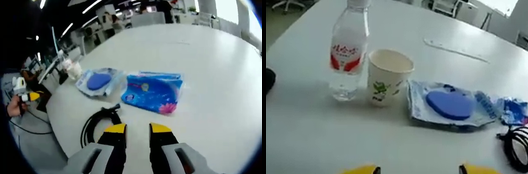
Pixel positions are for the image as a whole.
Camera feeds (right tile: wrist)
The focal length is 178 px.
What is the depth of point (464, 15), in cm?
347.2
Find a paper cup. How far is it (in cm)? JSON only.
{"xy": [389, 75], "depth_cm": 25.6}
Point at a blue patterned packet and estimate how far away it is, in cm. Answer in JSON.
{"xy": [514, 109], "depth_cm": 44.7}
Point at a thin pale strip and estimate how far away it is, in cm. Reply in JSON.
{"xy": [457, 49], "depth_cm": 68.5}
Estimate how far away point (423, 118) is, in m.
0.301
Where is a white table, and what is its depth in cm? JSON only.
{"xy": [297, 150], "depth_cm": 18.3}
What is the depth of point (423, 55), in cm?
52.7
